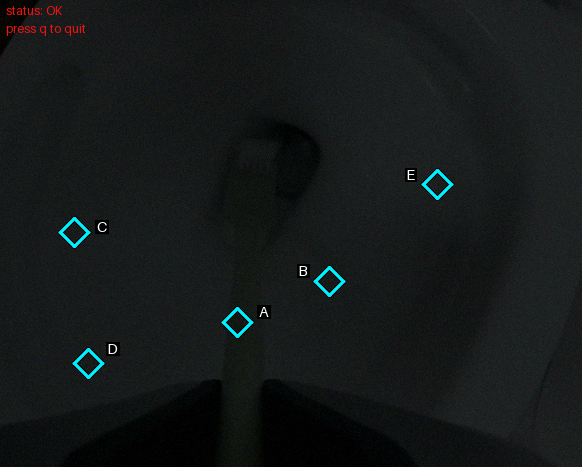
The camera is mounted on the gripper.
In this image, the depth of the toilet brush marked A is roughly 13 cm.
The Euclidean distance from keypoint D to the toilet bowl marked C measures 11 cm.
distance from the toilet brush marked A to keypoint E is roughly 15 cm
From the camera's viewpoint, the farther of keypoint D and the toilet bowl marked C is the toilet bowl marked C.
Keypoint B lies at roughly 23 cm from the camera.
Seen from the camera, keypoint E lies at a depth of 17 cm.
